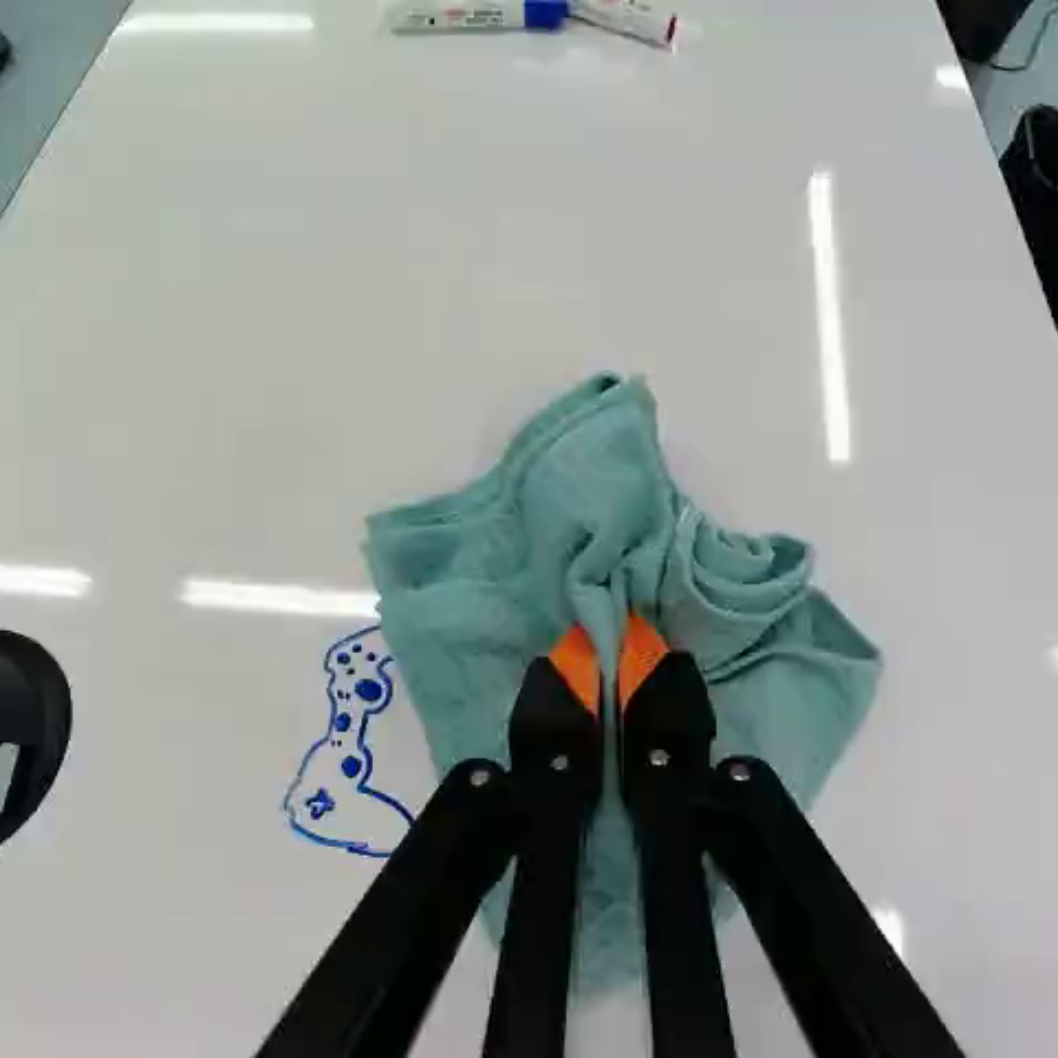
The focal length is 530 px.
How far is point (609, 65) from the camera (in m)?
0.346
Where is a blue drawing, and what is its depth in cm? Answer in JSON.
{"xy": [331, 805], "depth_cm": 19.7}
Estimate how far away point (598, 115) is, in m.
0.329
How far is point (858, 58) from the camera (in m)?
0.365
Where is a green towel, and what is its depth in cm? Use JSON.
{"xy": [796, 666], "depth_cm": 19.6}
